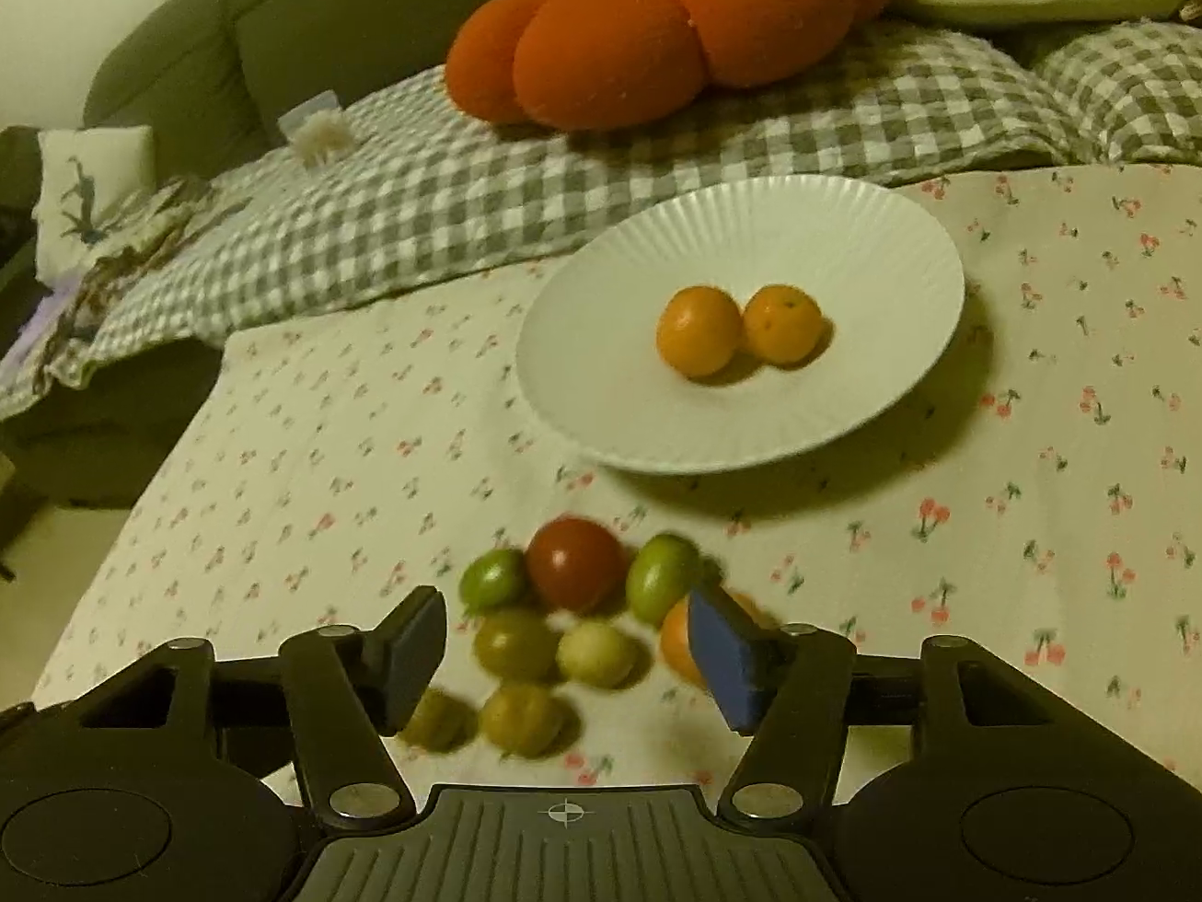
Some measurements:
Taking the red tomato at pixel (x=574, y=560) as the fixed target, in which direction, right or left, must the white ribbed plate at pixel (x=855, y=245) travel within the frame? Left.
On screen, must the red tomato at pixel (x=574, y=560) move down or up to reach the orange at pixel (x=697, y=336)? Up.
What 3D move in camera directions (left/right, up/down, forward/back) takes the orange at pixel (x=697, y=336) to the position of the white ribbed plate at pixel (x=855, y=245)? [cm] Right: 8.6 cm, then up: 5.1 cm, then forward: 1.6 cm.
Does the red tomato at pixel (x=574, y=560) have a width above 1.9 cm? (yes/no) Yes.
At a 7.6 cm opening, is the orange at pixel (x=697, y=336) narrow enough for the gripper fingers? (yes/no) Yes.
